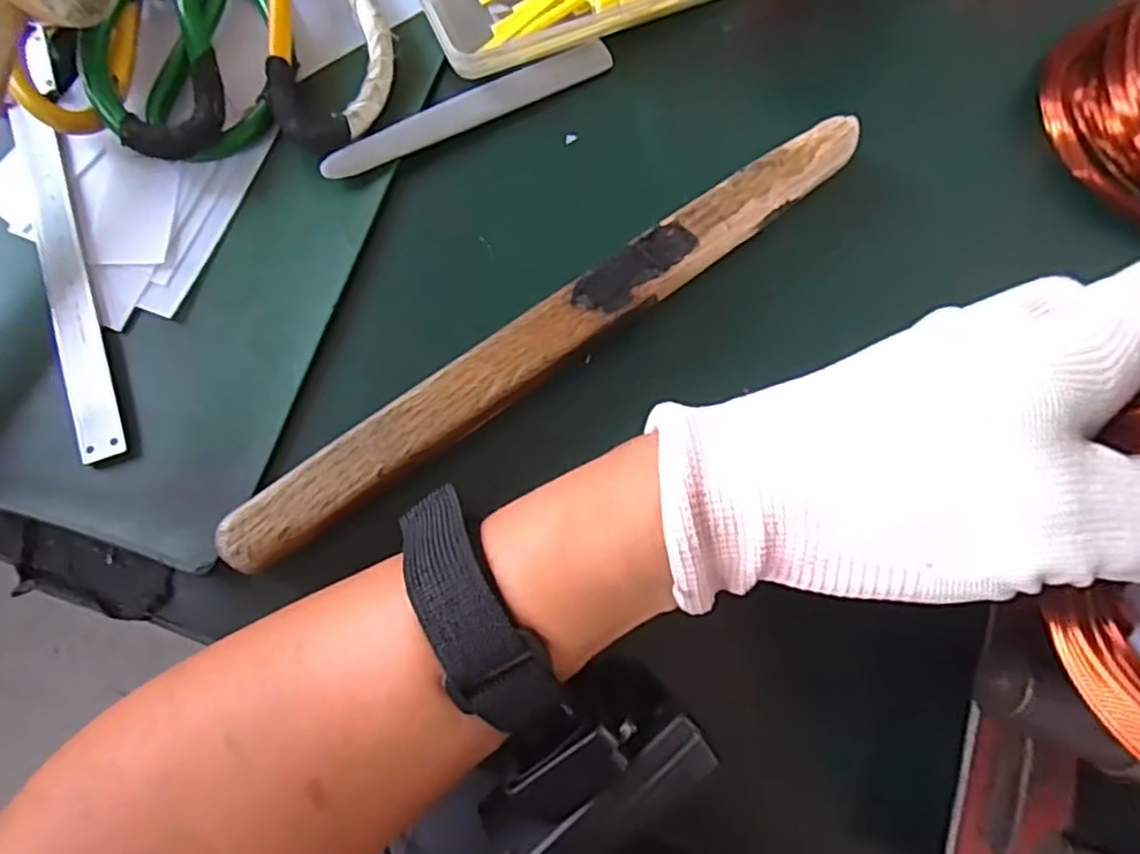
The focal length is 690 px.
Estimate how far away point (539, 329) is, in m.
0.239
